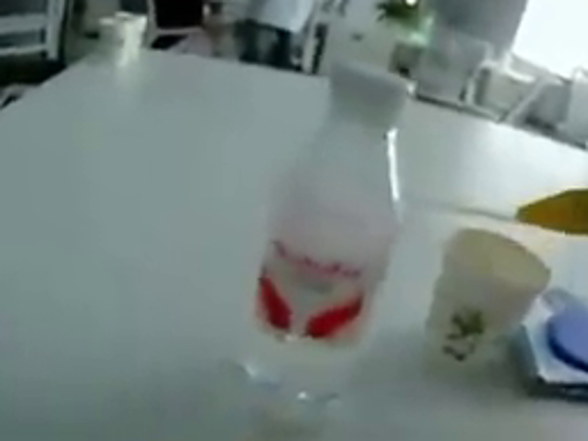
If the arm picks up the bottle seen at (x=336, y=217) and sets it down on the white paper cup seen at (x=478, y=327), is its sideways motion in the image rightward?
Answer:
Yes
Moving sideways at a steady speed, the white paper cup would exit the picture quickest by heading which way, right or left?
Answer:
Right
If both were identical tools, which would look larger to this wrist camera, the white paper cup or the bottle seen at (x=336, y=217)?
Answer:
The bottle
Trimming the image upward from its lower edge, which of the white paper cup or the bottle seen at (x=336, y=217) is the last to be trimmed off?
Answer:
The bottle
